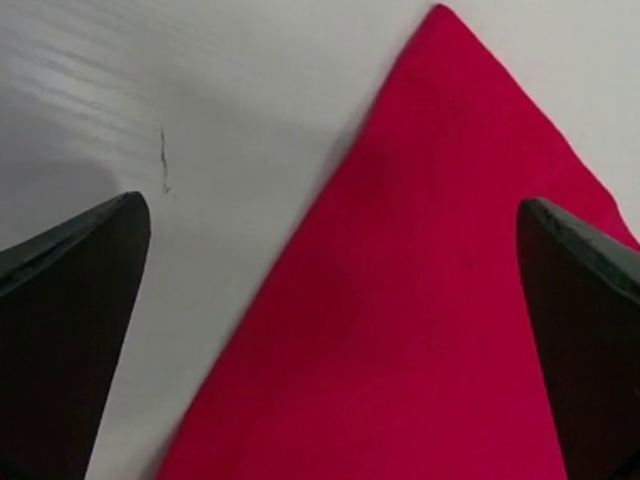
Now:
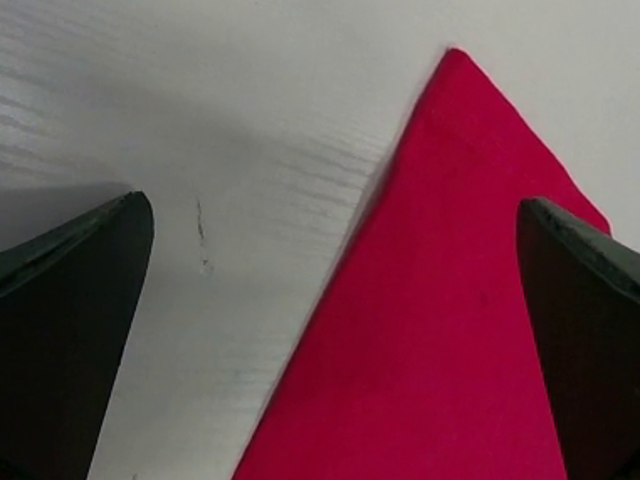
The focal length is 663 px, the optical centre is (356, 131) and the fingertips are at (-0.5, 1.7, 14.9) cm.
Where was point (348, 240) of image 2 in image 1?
[316, 188]
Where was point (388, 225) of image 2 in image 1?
[360, 178]
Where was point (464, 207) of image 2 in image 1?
[446, 166]
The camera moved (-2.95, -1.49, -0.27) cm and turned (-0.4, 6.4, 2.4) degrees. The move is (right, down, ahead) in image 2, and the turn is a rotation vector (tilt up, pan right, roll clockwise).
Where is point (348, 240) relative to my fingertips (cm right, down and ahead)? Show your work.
Match in image 1: (316, 188)
Lens distortion: small
With the camera's turn undone = (316, 188) rotated by (0.4, -6.4, -2.4) degrees = (243, 187)
Shift in x = 243 - 348 = -105 px
Pixels from centre = 243 - 356 = -113 px
Depth = (focal length · move right - pixels from centre · move ahead) / shift = (663 · (-2.95) - (-113) · (-0.27)) / (-105) = (-1955.85 - 30.51) / (-105) = -1986.36 / (-105) = 18.9 cm
Right of the camera = (x - centre x) · depth / focal length = (348 - 356) · 18.9 / 663 = -0.2 cm
Down from the camera = (y - centre y) · depth / focal length = (240 - 131) · 18.9 / 663 = 3.1 cm
From the fingertips = (right, down, depth) - fingertips = (-0.2, 3.1, 18.9) - (-0.5, 1.7, 14.9) = (0.3, 1.4, 4.0) cm
Between the fingers? no
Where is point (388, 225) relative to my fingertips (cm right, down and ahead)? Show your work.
Match in image 1: (360, 178)
Lens distortion: small
With the camera's turn undone = (360, 178) rotated by (0.4, -6.4, -2.4) degrees = (288, 175)
Shift in x = 288 - 388 = -100 px
Pixels from centre = 288 - 356 = -68 px
Depth = (focal length · move right - pixels from centre · move ahead) / shift = (663 · (-2.95) - (-68) · (-0.27)) / (-100) = (-1955.85 - 18.36) / (-100) = -1974.21 / (-100) = 19.7 cm
Right of the camera = (x - centre x) · depth / focal length = (388 - 356) · 19.7 / 663 = 1.0 cm
Down from the camera = (y - centre y) · depth / focal length = (225 - 131) · 19.7 / 663 = 2.8 cm
From the fingertips = (right, down, depth) - fingertips = (1.0, 2.8, 19.7) - (-0.5, 1.7, 14.9) = (1.5, 1.1, 4.8) cm
Between the fingers? no
